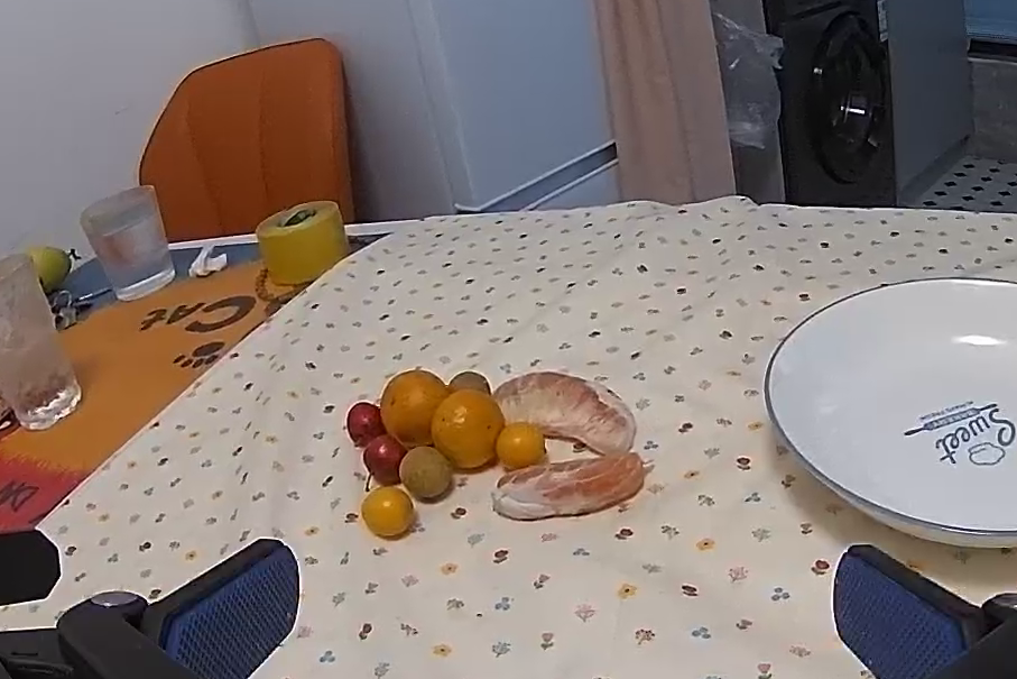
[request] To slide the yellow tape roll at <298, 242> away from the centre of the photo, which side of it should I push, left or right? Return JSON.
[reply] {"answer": "right"}
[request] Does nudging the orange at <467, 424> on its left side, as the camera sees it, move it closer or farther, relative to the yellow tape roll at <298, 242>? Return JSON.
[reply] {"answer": "farther"}
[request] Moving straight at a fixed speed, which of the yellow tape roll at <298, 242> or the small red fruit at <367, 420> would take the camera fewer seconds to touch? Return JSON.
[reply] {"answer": "the small red fruit"}
